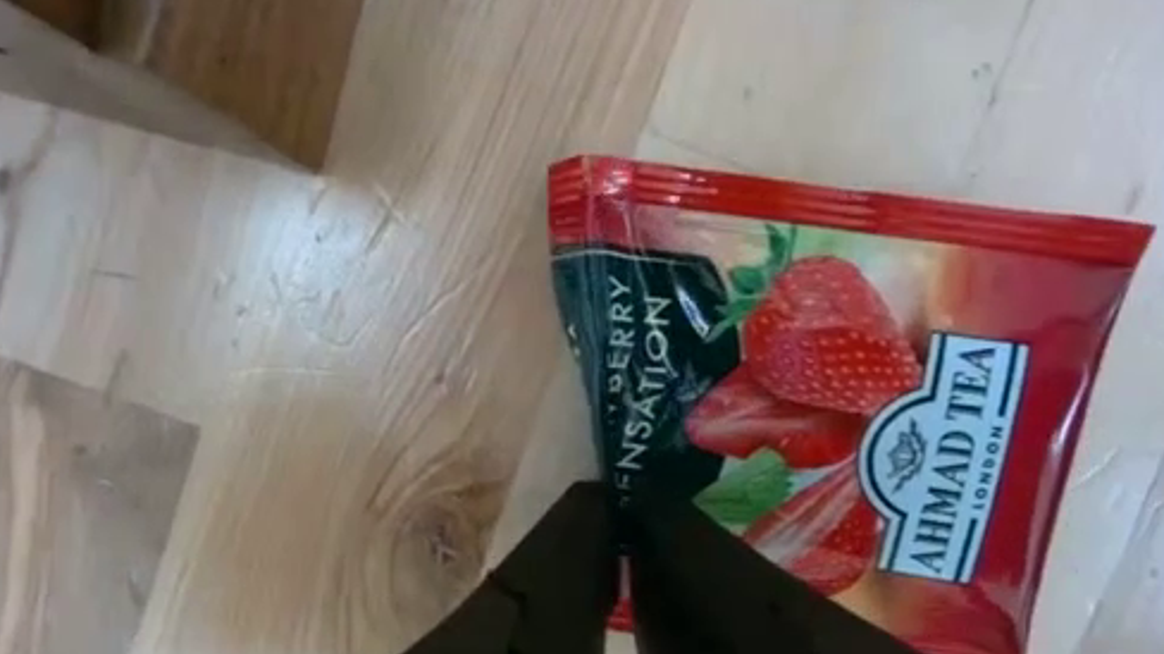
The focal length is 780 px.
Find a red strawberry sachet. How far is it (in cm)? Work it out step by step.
Position in the image: (840, 342)
Endpoints: (589, 387), (1071, 448)
Size in pixels = √((1071 - 589)² + (448 - 387)²) = 486 px
Real size ≈ 6.1 cm
Distance from the camera = focal length · real size / size in pixels = 780 · 6.1 / 486 = 9.8 cm
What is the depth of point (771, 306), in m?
0.09
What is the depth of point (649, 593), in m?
0.09
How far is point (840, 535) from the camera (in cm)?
9.7
